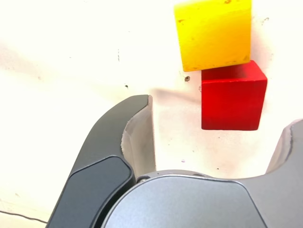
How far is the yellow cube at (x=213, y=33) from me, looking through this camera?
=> ~107mm
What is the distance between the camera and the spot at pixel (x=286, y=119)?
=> ~166mm
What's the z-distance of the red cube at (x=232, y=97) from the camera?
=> ~124mm
